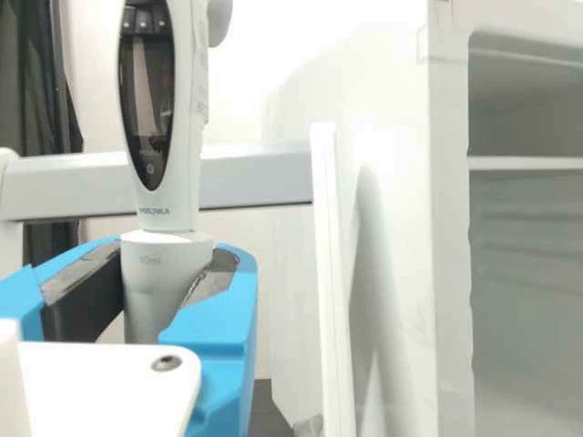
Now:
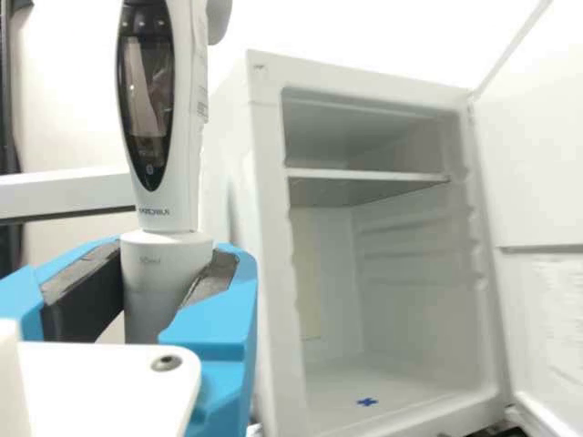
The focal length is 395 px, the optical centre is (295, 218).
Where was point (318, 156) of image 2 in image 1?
hidden
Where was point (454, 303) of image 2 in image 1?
out of view
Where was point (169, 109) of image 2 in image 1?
moved
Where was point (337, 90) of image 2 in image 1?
[544, 38]
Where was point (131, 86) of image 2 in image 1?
moved
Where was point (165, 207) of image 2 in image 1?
moved
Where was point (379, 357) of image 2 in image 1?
[491, 365]
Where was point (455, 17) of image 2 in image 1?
out of view
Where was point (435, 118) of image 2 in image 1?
out of view
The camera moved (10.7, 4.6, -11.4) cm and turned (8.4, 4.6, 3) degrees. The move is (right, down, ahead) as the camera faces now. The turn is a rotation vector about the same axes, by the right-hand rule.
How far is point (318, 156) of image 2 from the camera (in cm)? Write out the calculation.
In image 1: hidden, so can't triangulate
Depth ~ 69.0 cm
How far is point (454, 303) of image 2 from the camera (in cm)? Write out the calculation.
In image 1: out of view, so can't triangulate
Depth ~ 55.2 cm
